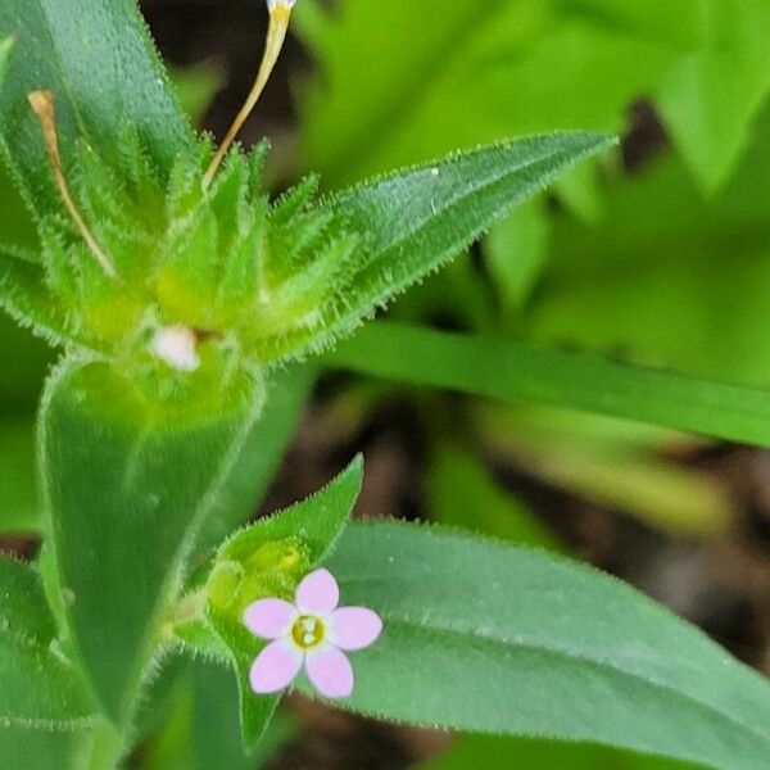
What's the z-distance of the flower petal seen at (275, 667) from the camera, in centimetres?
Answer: 11.7 cm
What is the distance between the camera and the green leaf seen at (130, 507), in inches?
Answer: 4.8 in
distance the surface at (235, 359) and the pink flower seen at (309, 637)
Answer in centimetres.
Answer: 1.7 cm
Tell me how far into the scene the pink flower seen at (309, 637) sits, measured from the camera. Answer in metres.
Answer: 0.120 m
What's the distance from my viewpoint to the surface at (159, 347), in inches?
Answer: 4.7 in
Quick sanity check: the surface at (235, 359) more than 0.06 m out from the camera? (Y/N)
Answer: Y
